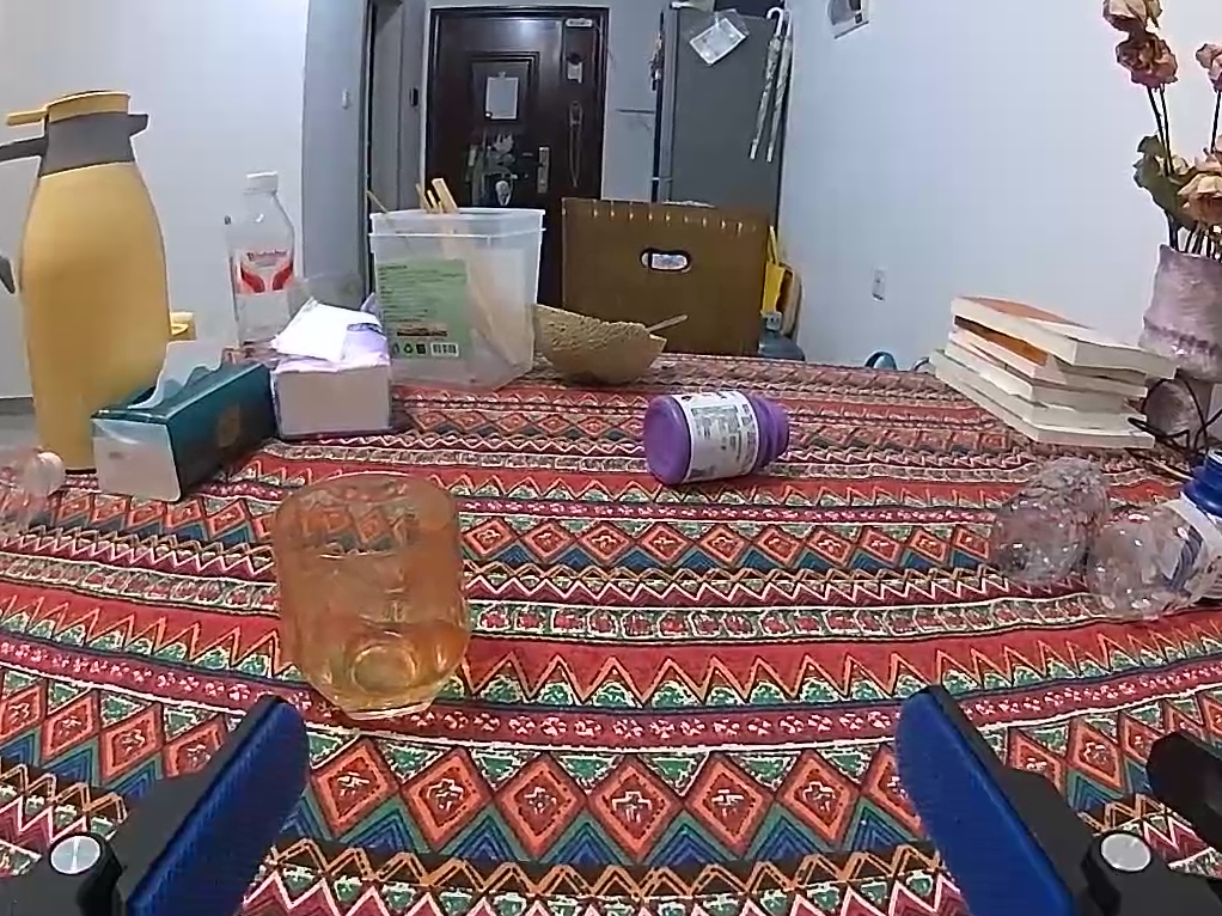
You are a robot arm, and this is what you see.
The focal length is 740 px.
In the photo, the purple jar appears, relative to the teal tissue box seen at (177,437), more to the right.
the depth move for the frosted cup to reach the purple jar, relative to the camera, is farther
In the camera's frame, moving the yellow thermos jug seen at (91,263) to where the frosted cup seen at (370,544) is takes 30 cm to the right, 20 cm down and 17 cm back.
Judged by distance to the camera, the frosted cup versus the teal tissue box seen at (177,437) is closer.
The vertical direction in the picture that takes the yellow thermos jug to the teal tissue box seen at (177,437) is down.
